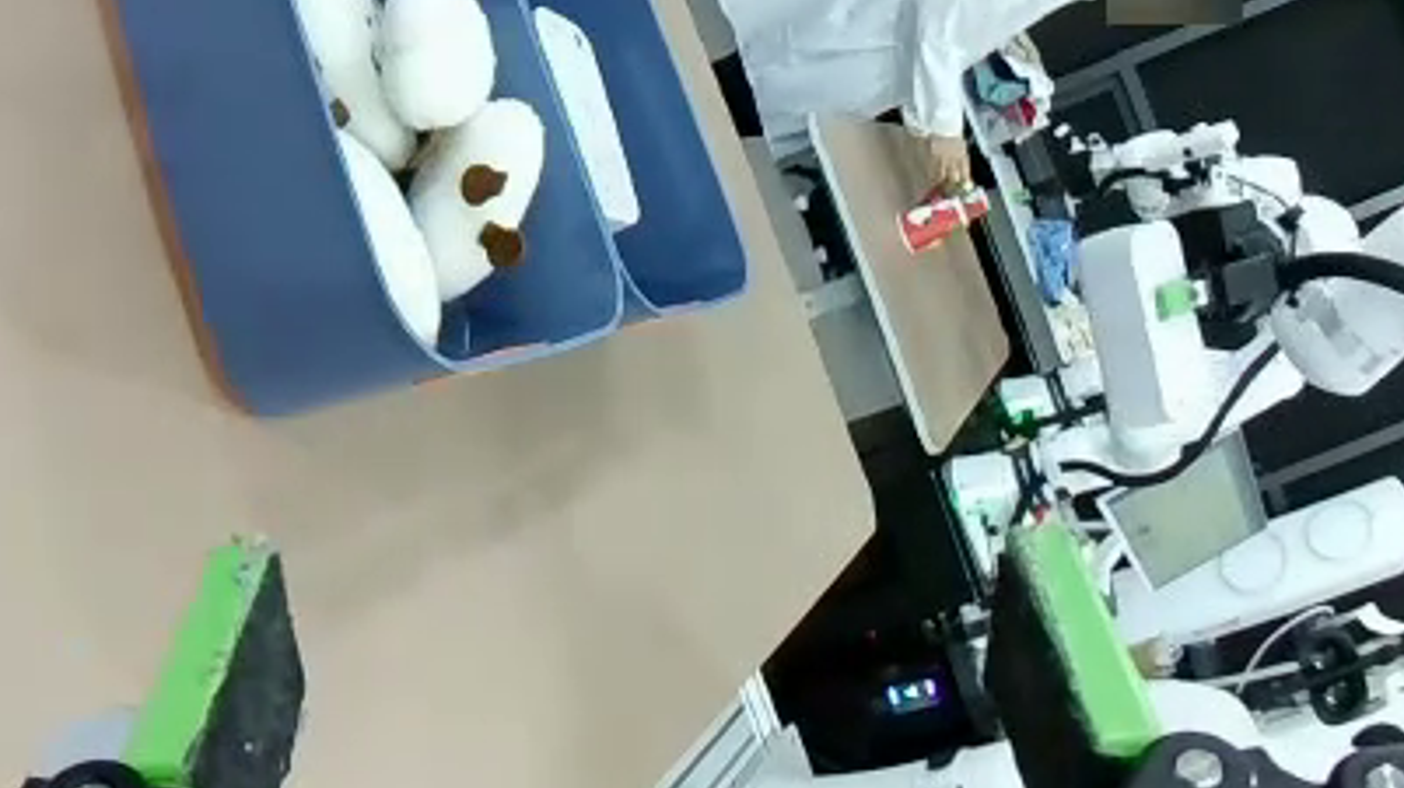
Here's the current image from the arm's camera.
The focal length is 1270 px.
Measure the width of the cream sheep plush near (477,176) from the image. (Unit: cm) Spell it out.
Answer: Five centimetres
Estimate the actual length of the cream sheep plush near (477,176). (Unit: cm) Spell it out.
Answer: Nine centimetres
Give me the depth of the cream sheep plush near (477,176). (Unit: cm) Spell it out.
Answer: Fifty-five centimetres
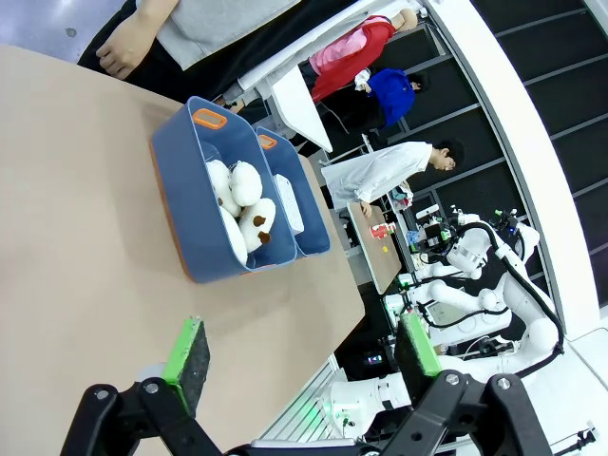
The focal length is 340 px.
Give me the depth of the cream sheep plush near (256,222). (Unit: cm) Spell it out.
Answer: Fifty-five centimetres
